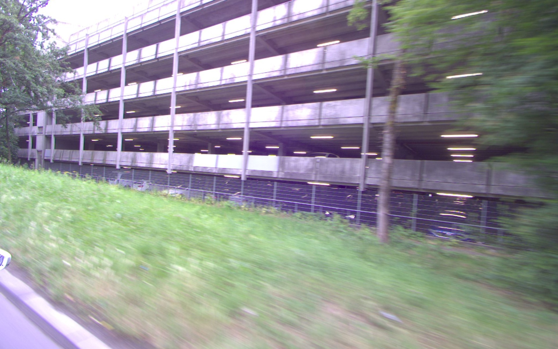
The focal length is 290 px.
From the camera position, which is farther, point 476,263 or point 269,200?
point 269,200

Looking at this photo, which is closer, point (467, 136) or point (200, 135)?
point (467, 136)

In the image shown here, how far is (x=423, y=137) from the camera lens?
1679 centimetres

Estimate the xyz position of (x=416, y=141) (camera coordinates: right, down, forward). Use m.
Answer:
(8.61, -2.51, 18.20)

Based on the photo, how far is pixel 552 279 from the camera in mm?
4324

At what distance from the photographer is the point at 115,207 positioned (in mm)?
6410

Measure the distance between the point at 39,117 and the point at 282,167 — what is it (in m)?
37.0

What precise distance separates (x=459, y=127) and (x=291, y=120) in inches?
431

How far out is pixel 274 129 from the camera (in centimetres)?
1707

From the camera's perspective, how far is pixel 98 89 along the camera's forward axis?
34576mm

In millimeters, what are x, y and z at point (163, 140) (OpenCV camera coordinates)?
(-12073, -4127, 29657)

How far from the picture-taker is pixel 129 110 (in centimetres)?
3143

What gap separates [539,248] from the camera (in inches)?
197

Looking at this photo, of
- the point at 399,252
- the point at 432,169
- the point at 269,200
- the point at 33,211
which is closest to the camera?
the point at 33,211

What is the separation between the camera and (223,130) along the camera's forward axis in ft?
63.3

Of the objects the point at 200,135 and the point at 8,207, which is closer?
the point at 8,207

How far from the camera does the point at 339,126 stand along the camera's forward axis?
48.5 feet

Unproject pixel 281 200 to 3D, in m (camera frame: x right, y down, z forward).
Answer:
(0.08, 0.98, 16.39)

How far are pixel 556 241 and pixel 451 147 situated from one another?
53.5ft

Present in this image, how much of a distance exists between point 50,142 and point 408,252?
43.2 metres

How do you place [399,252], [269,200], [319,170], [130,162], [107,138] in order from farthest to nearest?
[107,138], [130,162], [269,200], [319,170], [399,252]

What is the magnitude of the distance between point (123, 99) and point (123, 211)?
23.8 m

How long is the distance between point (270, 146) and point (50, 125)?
2884 centimetres
